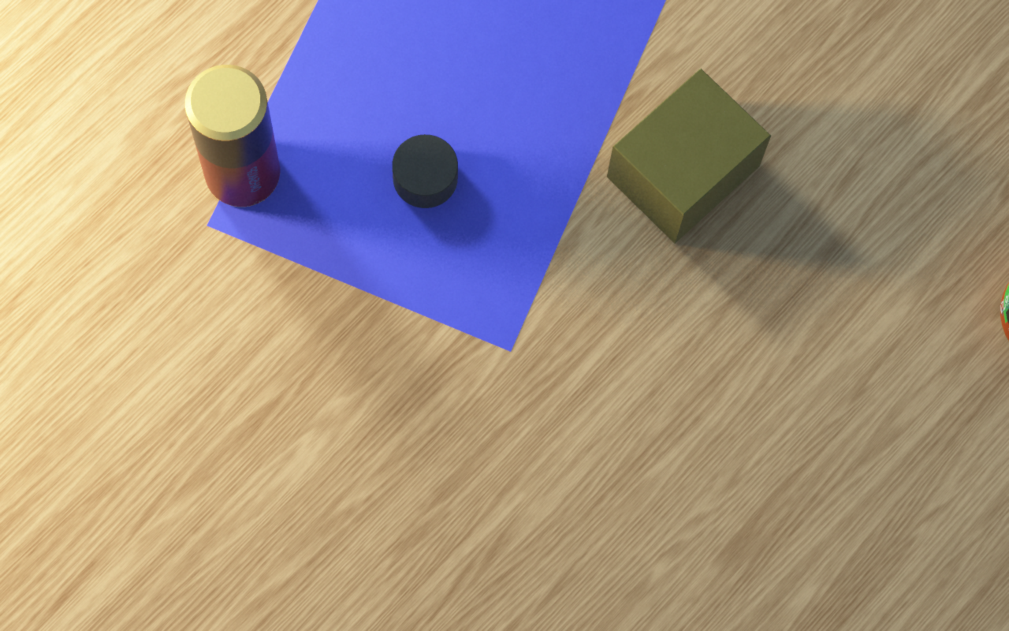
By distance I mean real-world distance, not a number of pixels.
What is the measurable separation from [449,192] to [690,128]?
0.173 meters

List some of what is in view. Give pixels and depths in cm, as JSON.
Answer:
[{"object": "cylinder", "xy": [425, 171], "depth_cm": 155.6}, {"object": "box", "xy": [687, 155], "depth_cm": 152.9}]

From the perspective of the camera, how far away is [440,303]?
5.103 ft

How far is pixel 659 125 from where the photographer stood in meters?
1.535

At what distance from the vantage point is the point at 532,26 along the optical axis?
161.9 centimetres

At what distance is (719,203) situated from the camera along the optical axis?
1582 mm

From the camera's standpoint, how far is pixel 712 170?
152.6 cm

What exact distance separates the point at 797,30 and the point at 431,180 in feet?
0.965

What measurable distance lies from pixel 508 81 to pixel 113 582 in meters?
0.448

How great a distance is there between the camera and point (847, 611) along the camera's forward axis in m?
1.500

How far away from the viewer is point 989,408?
154.4 centimetres

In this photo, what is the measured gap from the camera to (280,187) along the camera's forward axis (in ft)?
5.176

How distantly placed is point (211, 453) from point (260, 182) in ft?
0.615

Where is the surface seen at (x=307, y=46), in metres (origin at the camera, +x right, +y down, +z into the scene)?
(-0.141, -0.193, 1.610)

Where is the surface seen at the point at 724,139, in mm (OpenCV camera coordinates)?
(151, -120, 1533)
